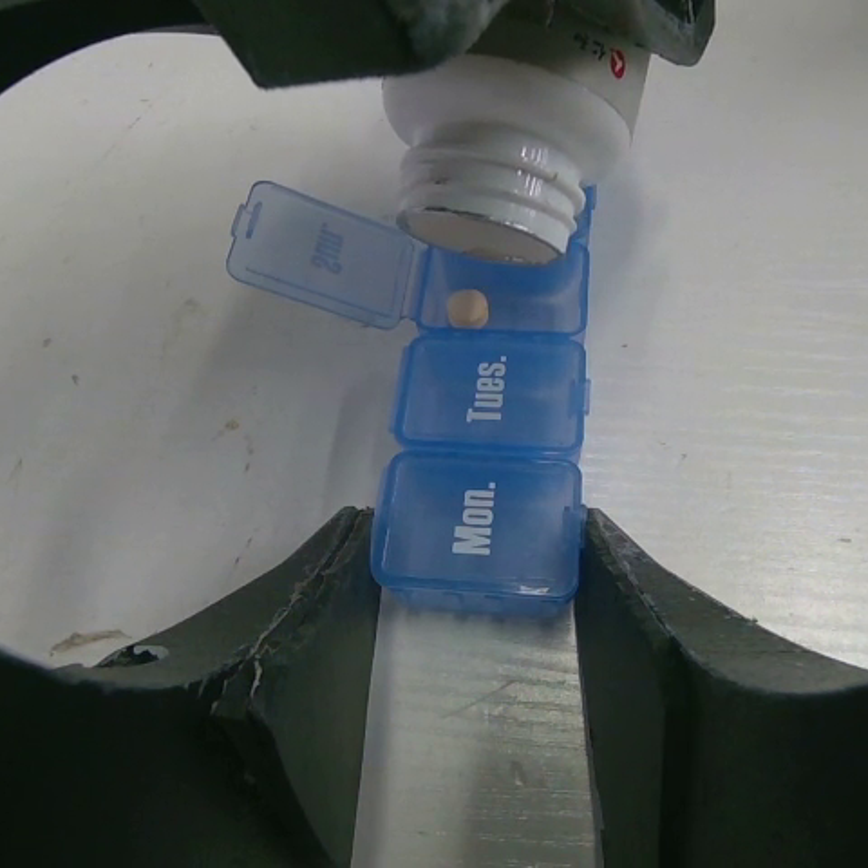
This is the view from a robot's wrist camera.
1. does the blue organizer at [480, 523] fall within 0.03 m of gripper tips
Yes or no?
yes
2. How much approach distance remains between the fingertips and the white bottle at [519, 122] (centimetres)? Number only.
4
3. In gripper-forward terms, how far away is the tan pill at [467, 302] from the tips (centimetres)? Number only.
4
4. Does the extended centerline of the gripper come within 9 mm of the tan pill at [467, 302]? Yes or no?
no
